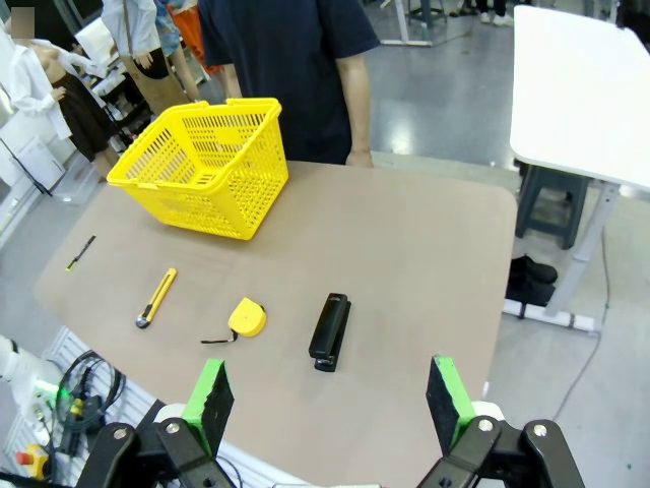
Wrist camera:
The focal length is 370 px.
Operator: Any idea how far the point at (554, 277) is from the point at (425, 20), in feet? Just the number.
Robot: 9.7
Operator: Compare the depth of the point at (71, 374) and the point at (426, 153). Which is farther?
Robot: point at (426, 153)
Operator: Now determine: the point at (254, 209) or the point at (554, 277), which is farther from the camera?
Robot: point at (554, 277)
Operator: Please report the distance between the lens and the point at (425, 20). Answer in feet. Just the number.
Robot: 10.1
